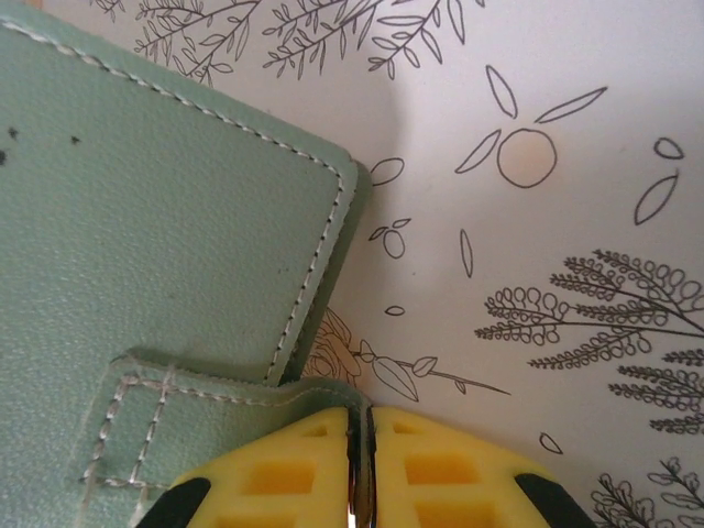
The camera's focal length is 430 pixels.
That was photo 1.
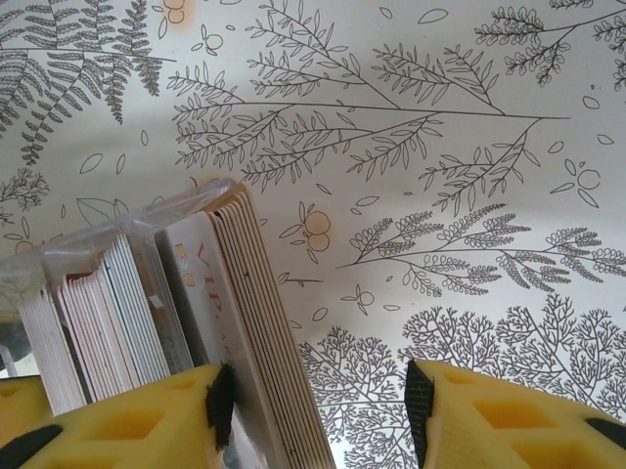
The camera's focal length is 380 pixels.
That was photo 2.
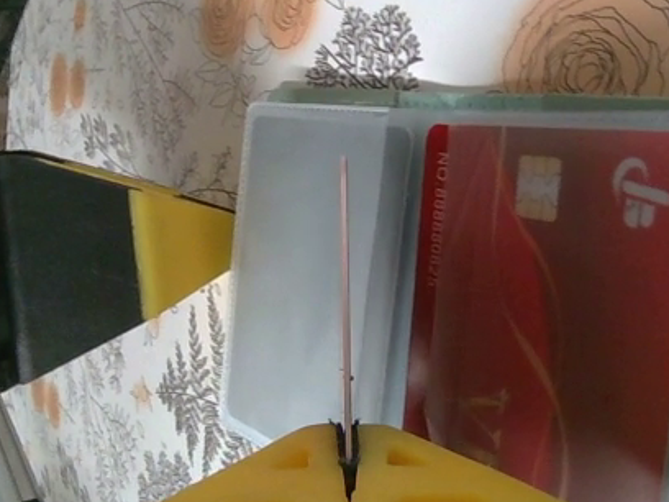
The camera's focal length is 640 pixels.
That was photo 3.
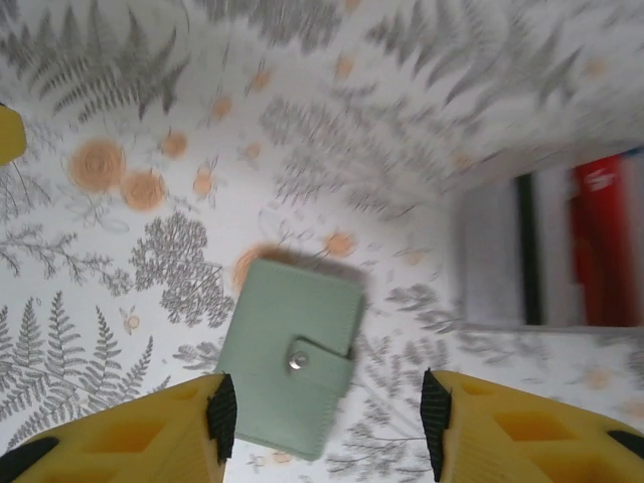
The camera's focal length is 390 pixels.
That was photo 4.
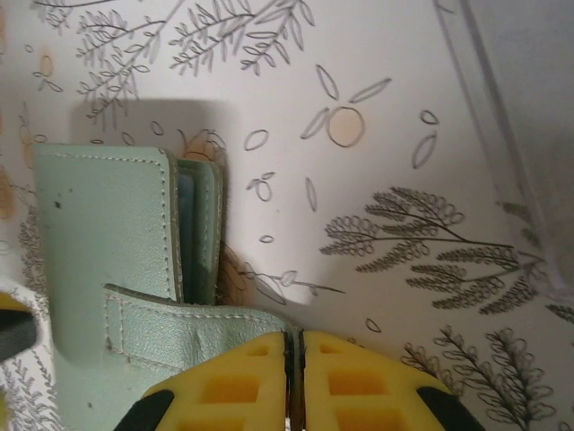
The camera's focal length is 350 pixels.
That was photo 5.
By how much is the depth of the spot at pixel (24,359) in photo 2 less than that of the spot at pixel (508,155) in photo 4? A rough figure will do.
12 centimetres
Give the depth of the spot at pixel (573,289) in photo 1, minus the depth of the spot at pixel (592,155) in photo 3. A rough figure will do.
-3 centimetres
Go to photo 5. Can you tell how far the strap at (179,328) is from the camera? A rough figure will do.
10 centimetres
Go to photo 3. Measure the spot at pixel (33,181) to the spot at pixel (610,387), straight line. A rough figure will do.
14 centimetres
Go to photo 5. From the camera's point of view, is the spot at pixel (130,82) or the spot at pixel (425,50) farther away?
The spot at pixel (130,82)
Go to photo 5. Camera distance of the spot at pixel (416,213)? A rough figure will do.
8 centimetres
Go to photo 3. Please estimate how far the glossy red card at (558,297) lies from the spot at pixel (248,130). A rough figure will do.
10 centimetres
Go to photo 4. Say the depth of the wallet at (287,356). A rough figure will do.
24 centimetres
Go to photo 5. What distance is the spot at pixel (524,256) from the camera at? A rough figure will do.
7 centimetres
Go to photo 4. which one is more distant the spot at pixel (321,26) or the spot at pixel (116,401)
The spot at pixel (321,26)
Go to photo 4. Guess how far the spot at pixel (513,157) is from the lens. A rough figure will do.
27 centimetres
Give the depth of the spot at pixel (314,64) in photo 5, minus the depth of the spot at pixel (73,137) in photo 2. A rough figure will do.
-8 centimetres
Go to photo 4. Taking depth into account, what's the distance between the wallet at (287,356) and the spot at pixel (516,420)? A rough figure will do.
18 centimetres
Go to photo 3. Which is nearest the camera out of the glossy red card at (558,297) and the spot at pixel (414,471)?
The spot at pixel (414,471)
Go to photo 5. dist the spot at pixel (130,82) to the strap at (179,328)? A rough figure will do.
8 centimetres
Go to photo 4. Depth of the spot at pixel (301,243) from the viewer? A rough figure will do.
26 centimetres
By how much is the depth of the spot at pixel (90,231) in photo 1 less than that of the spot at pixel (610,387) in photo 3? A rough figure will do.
4 centimetres
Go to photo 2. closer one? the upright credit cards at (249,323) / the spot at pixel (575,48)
The upright credit cards at (249,323)
